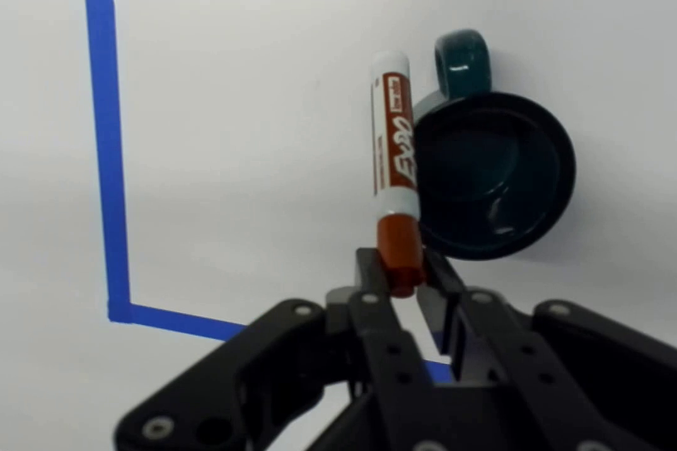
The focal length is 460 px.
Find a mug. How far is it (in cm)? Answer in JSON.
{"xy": [494, 177], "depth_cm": 34.1}
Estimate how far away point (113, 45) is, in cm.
36.1
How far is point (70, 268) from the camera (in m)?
0.456
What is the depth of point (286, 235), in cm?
40.5
